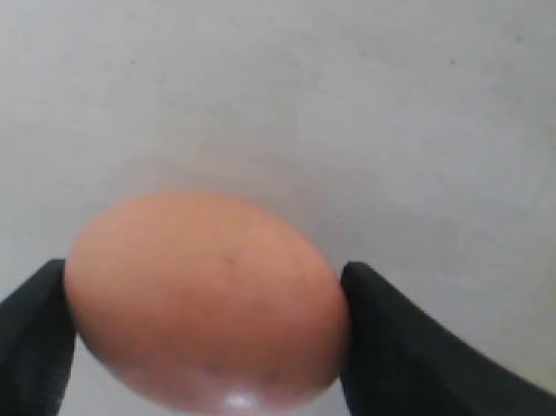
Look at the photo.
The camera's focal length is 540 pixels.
> What's the spacing between the jaw tips and the brown egg, in inches? Number only.
1.1
